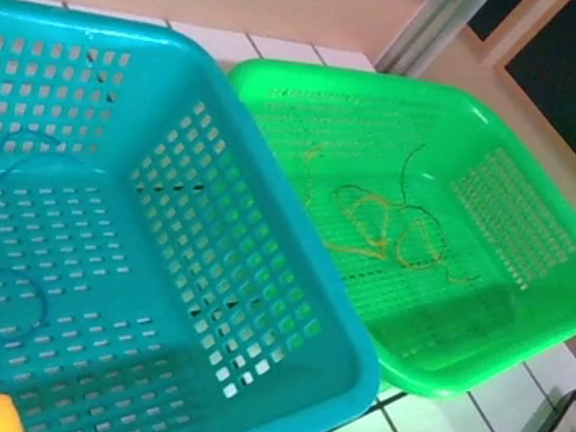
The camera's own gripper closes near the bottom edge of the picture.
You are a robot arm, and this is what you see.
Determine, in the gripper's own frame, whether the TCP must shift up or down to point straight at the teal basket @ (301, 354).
Down.
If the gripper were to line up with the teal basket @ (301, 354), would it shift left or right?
Left.
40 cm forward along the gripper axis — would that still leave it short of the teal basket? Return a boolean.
False
